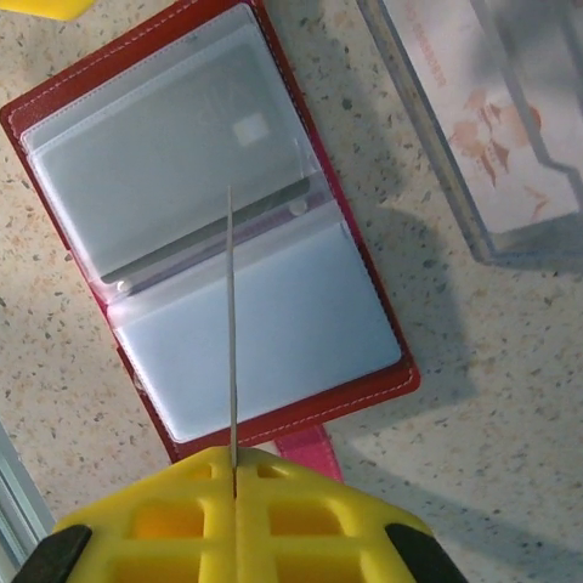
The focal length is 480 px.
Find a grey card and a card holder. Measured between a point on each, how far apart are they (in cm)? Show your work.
Grey card: at (168, 159), depth ≈ 16.7 cm
Card holder: at (300, 316), depth ≈ 17.1 cm
Offset in the image plane ≈ 7.2 cm
Depth offset = 17.1 − 16.7 = 0.4 cm
Total distance = √(offset in the image plane² + depth offset²) = √(7.2² + 0.4²) = 7.2 cm
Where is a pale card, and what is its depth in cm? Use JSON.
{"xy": [519, 109], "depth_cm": 13.1}
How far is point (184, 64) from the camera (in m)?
0.159
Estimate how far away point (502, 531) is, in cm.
18.5
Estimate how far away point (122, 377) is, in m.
0.199
